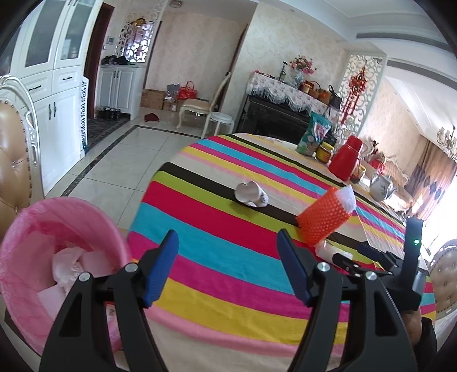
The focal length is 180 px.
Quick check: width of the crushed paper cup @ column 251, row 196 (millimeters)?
51
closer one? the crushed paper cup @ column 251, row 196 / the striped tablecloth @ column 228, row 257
striped tablecloth
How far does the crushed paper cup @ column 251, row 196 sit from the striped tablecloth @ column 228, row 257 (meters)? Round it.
0.14
